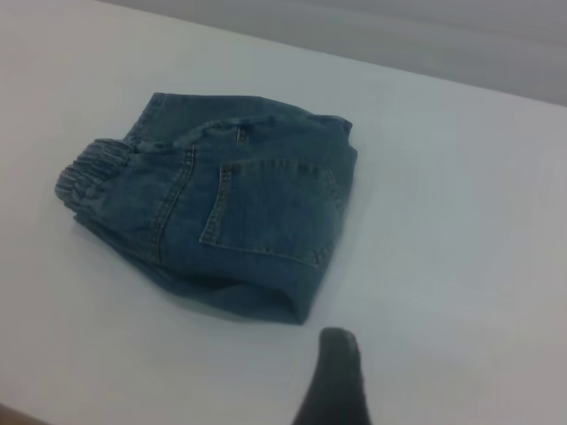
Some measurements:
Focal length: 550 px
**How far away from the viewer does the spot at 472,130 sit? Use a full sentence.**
The spot at 472,130 is at a depth of 25.1 inches.

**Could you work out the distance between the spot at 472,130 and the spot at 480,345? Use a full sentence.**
distance from the spot at 472,130 to the spot at 480,345 is roughly 10.7 inches

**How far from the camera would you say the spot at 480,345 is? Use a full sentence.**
The spot at 480,345 sits 18.3 inches from the camera.

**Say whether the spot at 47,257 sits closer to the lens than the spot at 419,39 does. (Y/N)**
Y

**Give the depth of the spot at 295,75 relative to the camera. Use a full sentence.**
The depth at the spot at 295,75 is 27.6 inches.

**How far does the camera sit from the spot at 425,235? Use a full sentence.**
In camera coordinates, the spot at 425,235 has a depth of 21.2 inches.

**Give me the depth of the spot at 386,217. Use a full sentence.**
The depth at the spot at 386,217 is 21.8 inches.

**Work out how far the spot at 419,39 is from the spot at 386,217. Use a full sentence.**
The 3D distance between the spot at 419,39 and the spot at 386,217 comes to 13.9 inches.

